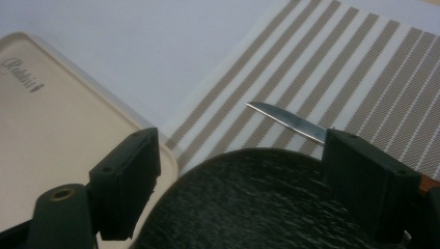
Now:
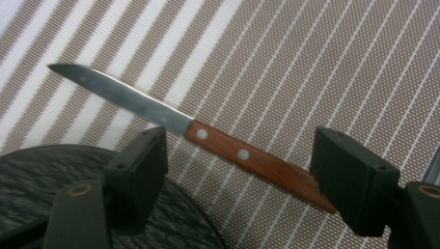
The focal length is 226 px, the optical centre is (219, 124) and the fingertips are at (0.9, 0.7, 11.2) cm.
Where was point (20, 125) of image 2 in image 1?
[225, 138]
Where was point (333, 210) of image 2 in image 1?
out of view
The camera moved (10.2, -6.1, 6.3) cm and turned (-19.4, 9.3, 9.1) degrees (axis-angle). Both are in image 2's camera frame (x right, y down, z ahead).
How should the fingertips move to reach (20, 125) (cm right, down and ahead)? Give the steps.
Match in image 1: (225, 138)
Lens distortion: small
Without the rotation = (225, 138) rotated by (19.4, -9.3, -9.1) degrees = (183, 62)
Parallax in x = 183 - 20 = 163 px
Pixels from centre = 183 - 219 = -36 px
Depth = (focal length * move right - pixels from centre * move ahead) / parallax = (226 * 10.2 - (-36) * 6.3) / 163 = (2305.2 - (-226.8)) / 163 = 2532 / 163 = 15.5 cm
Right of the camera ~ -13.8 cm
Down from the camera ~ 0.0 cm
Offset = (right, down, depth) - fingertips = (-13.8, 0.0, 15.5) - (0.9, 0.7, 11.2) = (-14.7, -0.7, 4.3) cm
Is that point where the fingertips would close? no
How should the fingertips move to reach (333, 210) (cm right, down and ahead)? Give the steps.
Match in image 1: out of view, so can't triangulate
Depth ~ 13.4 cm
Right of the camera = (x - centre x) * depth / focal length = (333 - 219) * 13.4 / 226 = 6.8 cm
Down from the camera = (y - centre y) * depth / focal length = (210 - 124) * 13.4 / 226 = 5.1 cm
Offset = (right, down, depth) - fingertips = (6.8, 5.1, 13.4) - (0.9, 0.7, 11.2) = (5.9, 4.4, 2.2) cm
Is that point where the fingertips would close? no
